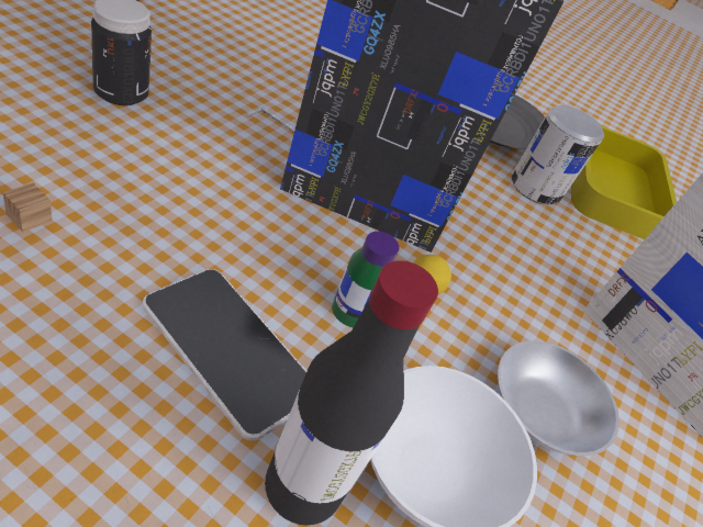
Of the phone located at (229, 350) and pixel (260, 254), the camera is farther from pixel (260, 254).
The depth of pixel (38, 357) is 18.2 in.
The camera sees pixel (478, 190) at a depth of 30.8 in.
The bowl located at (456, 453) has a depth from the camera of 19.7 in.
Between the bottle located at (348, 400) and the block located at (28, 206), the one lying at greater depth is the block.
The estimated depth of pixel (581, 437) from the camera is 21.3 in.
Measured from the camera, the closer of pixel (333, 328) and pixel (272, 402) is pixel (272, 402).
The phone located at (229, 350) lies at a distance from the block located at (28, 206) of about 8.5 in.
